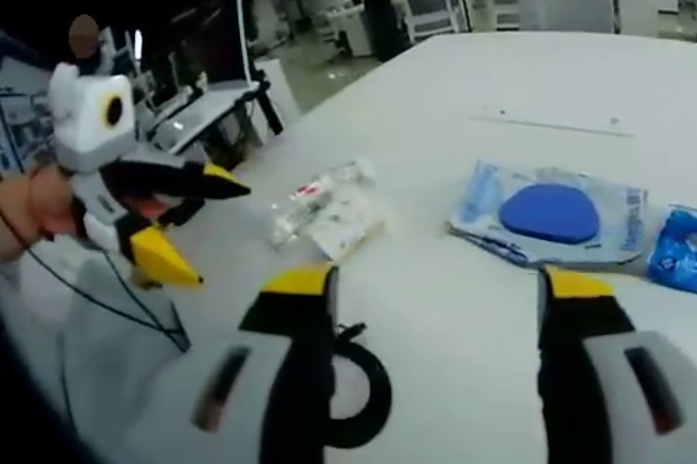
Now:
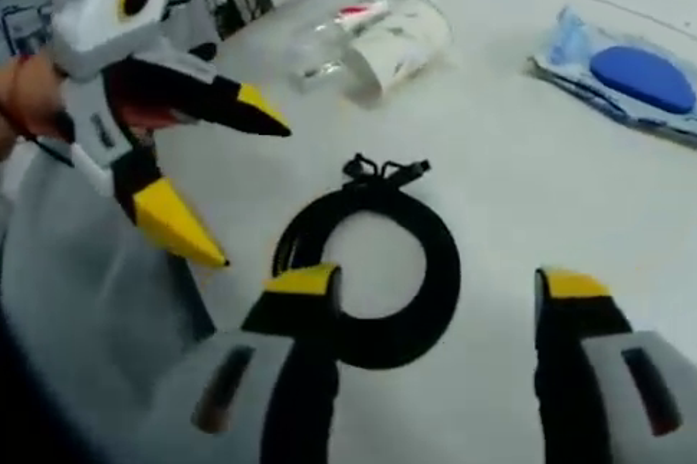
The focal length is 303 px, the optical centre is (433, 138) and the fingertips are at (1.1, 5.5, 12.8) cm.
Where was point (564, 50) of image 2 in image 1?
[477, 205]
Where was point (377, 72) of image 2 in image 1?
[327, 251]
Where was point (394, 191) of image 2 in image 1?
[345, 341]
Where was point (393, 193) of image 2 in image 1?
[344, 341]
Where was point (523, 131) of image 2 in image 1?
[439, 288]
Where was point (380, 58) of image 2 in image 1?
[327, 242]
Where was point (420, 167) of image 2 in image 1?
[360, 327]
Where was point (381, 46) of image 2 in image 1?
[326, 233]
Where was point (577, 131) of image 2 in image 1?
[482, 282]
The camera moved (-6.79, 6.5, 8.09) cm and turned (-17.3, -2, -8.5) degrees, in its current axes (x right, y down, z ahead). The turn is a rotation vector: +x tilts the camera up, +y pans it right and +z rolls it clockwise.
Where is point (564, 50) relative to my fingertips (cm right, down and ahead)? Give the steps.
In image 1: (477, 205)
Lens distortion: too large to triangulate
Estimated depth: about 26.1 cm
Right of the camera: about 12.4 cm
Down from the camera: about -8.4 cm
Offset = (right, down, depth) - fingertips = (12.4, -8.4, 26.1) - (1.1, 5.5, 12.8) = (11.3, -13.9, 13.3) cm
Between the fingers? no
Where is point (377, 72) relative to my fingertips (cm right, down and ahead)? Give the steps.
In image 1: (327, 251)
Lens distortion: too large to triangulate
Estimated depth: about 23.3 cm
Right of the camera: about -4.5 cm
Down from the camera: about -5.3 cm
Offset = (right, down, depth) - fingertips = (-4.5, -5.3, 23.3) - (1.1, 5.5, 12.8) = (-5.6, -10.8, 10.5) cm
Between the fingers? no
